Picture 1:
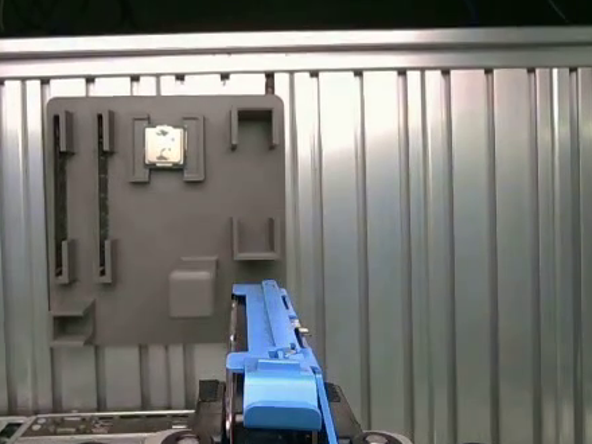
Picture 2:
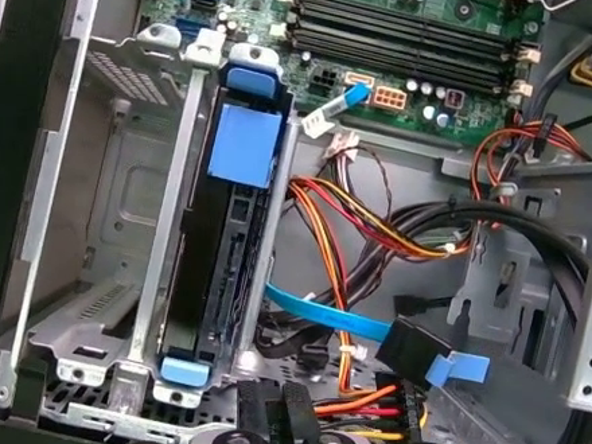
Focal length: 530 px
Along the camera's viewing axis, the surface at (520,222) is 28 cm out.
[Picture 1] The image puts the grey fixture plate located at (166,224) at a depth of 46 cm.
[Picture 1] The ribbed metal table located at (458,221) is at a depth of 50 cm.
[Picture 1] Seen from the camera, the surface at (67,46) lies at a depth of 45 cm.
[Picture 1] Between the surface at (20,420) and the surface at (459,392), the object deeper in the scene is the surface at (459,392).
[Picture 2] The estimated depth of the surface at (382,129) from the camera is 34 cm.
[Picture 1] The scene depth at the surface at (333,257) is 49 cm.
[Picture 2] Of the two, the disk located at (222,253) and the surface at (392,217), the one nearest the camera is the disk located at (222,253).
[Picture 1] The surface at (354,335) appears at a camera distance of 50 cm.
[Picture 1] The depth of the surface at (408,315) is 50 cm.
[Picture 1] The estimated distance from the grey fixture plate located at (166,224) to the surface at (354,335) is 20 cm.
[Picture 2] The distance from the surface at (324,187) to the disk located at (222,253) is 10 cm.
